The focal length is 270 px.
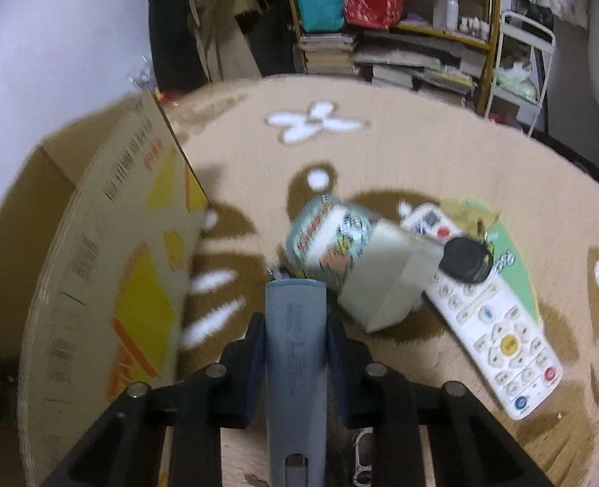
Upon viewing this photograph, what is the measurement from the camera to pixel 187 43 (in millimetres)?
691

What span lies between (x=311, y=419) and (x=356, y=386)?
1.65 inches

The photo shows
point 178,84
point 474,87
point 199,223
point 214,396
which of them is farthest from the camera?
point 178,84

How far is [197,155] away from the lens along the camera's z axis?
262 millimetres

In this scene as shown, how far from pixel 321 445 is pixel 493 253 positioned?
0.515 ft

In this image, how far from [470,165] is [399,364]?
0.194 metres

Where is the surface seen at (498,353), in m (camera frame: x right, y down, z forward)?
(0.109, 0.058, 0.105)

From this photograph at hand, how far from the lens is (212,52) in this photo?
77.3 centimetres

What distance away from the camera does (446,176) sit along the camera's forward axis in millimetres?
200

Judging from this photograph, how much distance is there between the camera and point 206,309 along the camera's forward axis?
16.6cm

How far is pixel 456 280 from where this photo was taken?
0.428 ft

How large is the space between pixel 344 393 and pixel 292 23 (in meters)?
1.142

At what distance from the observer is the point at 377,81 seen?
823mm

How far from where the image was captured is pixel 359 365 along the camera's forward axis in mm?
82

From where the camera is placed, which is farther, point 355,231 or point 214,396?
point 355,231

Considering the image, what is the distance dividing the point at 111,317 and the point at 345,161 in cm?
20.5

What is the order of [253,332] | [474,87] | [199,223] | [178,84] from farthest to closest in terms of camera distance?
1. [178,84]
2. [474,87]
3. [199,223]
4. [253,332]

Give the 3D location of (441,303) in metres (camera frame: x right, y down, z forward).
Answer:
(0.082, 0.034, 0.134)

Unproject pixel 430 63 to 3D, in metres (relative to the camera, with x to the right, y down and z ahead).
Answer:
(0.459, -0.633, 0.684)

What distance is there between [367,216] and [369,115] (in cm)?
16.8

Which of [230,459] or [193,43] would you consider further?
[193,43]

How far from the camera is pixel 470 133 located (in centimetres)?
23.6

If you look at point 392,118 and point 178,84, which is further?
point 178,84
